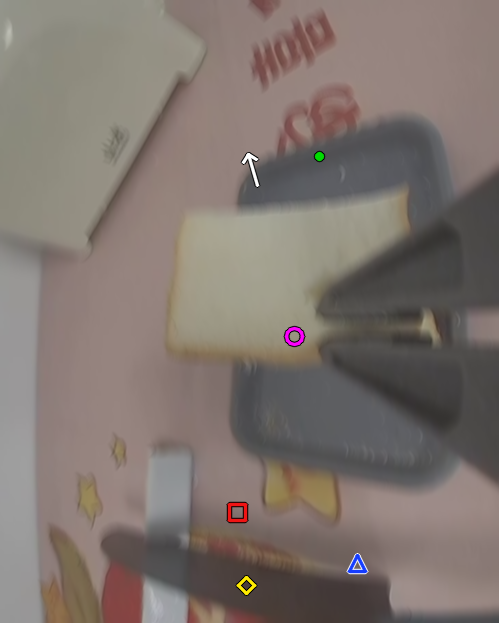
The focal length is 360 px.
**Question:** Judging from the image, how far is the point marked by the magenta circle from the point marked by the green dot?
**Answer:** 126 mm

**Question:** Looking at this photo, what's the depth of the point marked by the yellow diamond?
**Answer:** 136 mm

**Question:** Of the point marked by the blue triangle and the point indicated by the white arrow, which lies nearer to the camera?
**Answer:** the point marked by the blue triangle

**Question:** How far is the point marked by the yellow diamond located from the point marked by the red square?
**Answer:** 53 mm

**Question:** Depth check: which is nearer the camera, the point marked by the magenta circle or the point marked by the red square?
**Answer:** the point marked by the magenta circle

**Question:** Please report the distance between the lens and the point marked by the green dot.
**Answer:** 188 mm

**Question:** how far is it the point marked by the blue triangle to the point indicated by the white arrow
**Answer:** 236 mm

